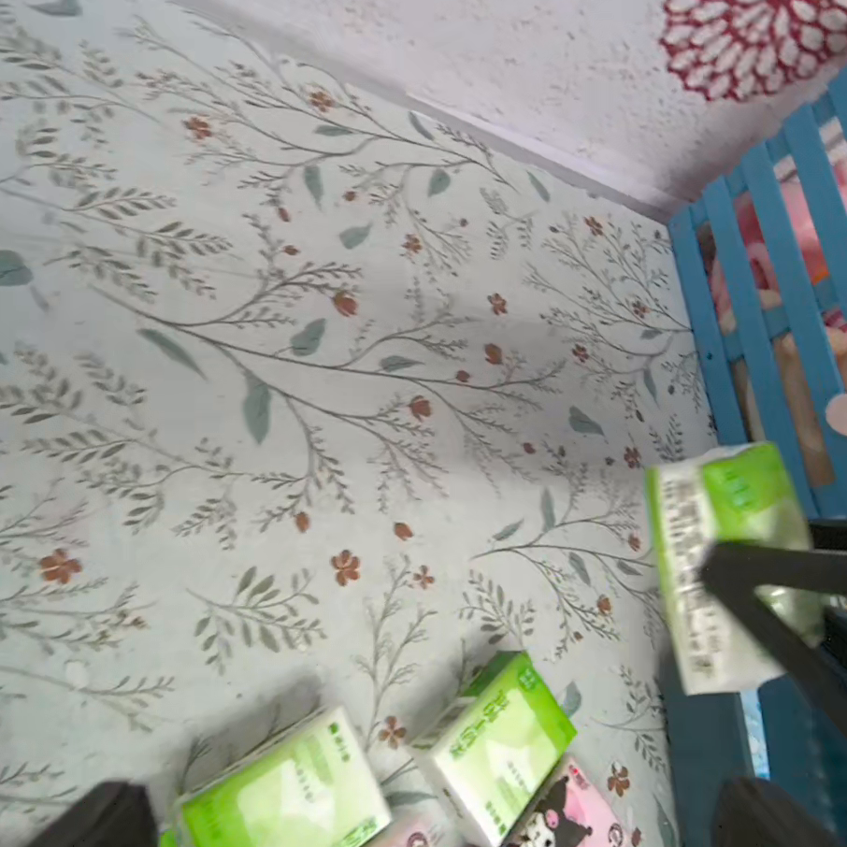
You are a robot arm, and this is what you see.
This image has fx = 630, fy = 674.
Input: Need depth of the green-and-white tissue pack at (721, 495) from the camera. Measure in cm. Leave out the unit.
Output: 20.7
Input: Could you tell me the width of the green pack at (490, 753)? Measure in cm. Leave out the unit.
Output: 7.4
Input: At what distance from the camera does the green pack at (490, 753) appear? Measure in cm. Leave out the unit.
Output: 30.7
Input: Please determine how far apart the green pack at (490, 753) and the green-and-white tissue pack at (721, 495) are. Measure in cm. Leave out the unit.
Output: 17.4
